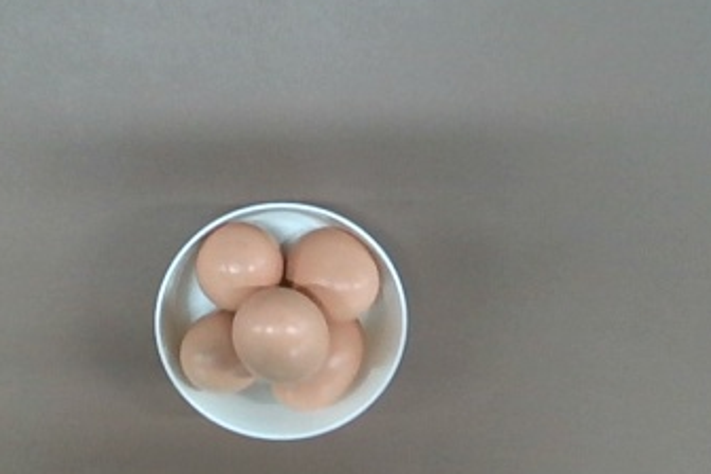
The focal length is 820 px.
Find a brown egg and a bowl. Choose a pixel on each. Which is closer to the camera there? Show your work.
Brown egg: at (282, 341), depth ≈ 36.0 cm
Bowl: at (248, 411), depth ≈ 41.4 cm
Depths: 36.0 < 41.4
Closer to the camera: brown egg
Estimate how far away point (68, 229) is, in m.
0.424
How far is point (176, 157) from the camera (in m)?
0.411
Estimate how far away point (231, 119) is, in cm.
40.4
